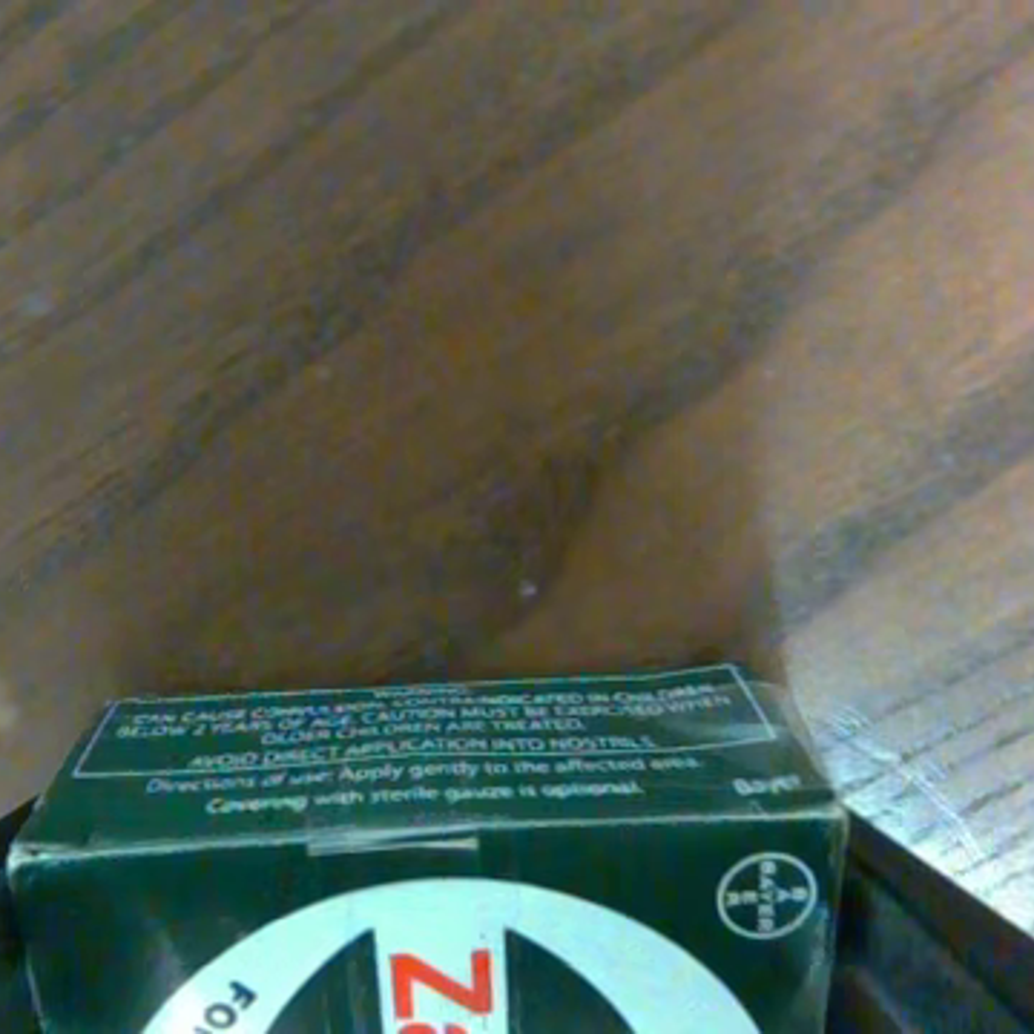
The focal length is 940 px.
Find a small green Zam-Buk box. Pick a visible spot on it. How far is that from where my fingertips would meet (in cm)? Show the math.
Where the fingertips would meet: pixel (431, 855), depth ≈ 9.5 cm
Small green Zam-Buk box: pixel (529, 857), depth ≈ 6.9 cm
Ahead = object depth - fingertip depth = 6.9 - 9.5 = -2.6 cm
Right of the fingertips ≈ 0.7 cm
Down from the fingertips ≈ -0.9 cm
Straight-line distance = √(ahead² + right² + down²) = √((-2.6)² + 0.7² + (-0.9)²) = 2.8 cm
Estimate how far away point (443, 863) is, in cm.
6.9
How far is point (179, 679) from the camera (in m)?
0.094
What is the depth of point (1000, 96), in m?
0.078
